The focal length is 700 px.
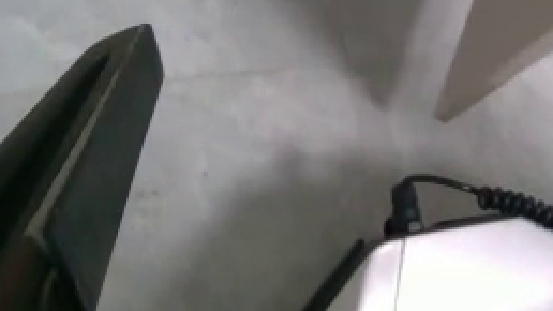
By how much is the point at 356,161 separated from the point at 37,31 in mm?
414

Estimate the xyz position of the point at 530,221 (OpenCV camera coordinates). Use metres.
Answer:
(0.229, 0.061, 0.625)

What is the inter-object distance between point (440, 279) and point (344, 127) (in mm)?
318

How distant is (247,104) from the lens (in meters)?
0.880

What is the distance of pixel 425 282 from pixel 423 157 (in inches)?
12.26

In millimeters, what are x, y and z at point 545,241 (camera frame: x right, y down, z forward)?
(243, 78, 625)

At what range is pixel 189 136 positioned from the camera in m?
0.866

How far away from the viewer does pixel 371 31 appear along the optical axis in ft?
3.006

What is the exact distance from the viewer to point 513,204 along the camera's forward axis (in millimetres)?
628

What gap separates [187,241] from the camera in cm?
84.8

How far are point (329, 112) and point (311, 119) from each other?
0.023 meters

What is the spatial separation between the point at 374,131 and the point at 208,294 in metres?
0.278

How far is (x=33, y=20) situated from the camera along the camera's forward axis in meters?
0.864

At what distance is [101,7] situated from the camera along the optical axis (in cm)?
87.8

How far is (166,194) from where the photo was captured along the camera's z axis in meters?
0.853

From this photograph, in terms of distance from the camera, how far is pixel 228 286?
0.846m

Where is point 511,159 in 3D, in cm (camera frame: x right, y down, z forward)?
(30.9, 0.7, 90.8)

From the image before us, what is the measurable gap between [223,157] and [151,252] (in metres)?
0.134
